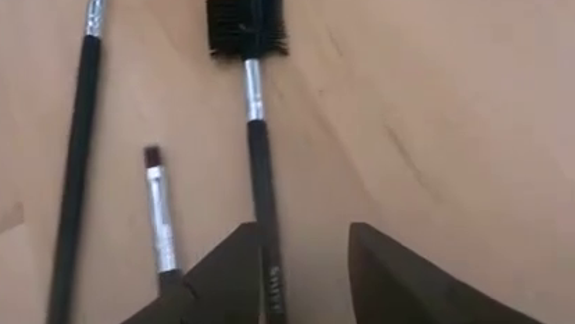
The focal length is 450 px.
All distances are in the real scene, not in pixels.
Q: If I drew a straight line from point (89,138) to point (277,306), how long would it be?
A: Around 7.8cm
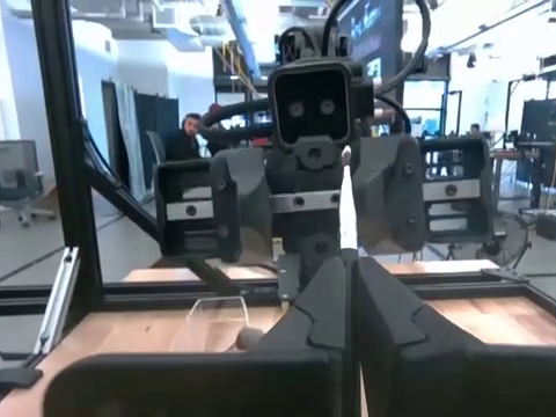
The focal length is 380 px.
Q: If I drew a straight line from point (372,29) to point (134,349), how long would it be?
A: Around 87.6cm
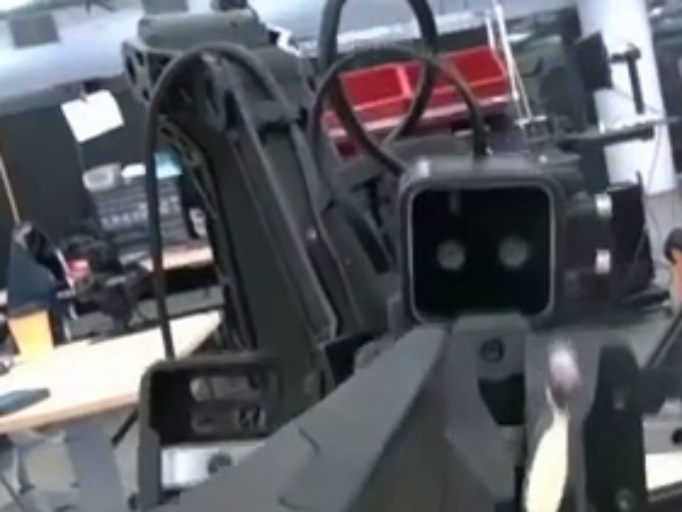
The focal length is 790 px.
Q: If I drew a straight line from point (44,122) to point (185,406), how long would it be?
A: Around 464.7cm
